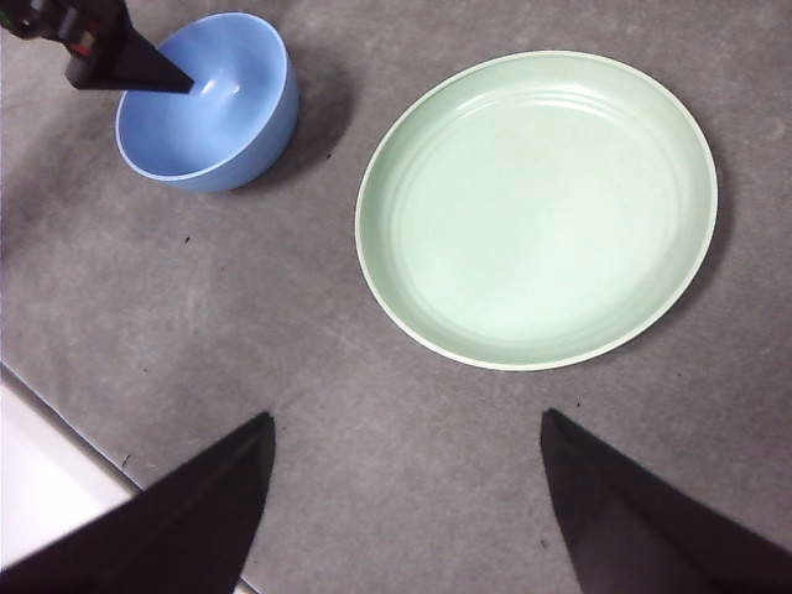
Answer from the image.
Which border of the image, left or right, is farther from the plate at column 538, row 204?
Left.

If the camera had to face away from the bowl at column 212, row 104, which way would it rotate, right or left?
Right.

